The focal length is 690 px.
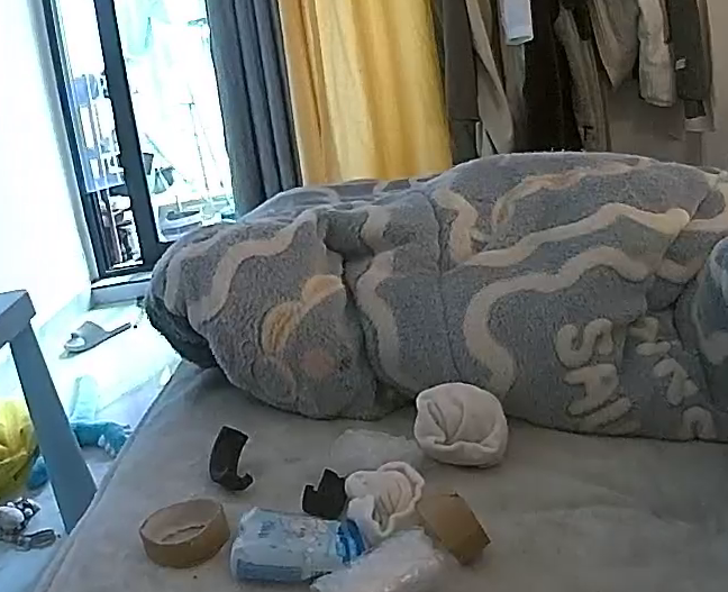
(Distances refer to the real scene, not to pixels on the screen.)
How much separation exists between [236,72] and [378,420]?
1.737 metres

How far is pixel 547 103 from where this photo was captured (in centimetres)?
192.0

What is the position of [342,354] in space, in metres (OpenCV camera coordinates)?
(-0.017, 0.044, 0.525)

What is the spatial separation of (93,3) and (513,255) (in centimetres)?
232.0

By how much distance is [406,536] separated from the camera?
0.341 metres

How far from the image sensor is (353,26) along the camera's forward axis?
194.9cm

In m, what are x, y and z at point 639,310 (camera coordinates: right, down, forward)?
(0.218, 0.005, 0.518)

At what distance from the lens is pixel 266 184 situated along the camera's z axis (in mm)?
2144

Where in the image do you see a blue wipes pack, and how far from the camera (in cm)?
(293, 545), 35.0 cm

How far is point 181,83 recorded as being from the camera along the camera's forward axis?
8.021 feet

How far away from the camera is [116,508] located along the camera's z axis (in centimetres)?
44.0

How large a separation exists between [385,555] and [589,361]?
237 millimetres

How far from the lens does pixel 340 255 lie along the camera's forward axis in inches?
22.60

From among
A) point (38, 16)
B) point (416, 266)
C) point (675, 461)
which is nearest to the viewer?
point (675, 461)

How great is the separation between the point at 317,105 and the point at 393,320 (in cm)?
166.8

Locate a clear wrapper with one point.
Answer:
[380,584]

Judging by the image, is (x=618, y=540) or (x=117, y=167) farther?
(x=117, y=167)

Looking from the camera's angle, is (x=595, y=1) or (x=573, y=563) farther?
(x=595, y=1)

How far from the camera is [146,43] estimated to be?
2.379 metres
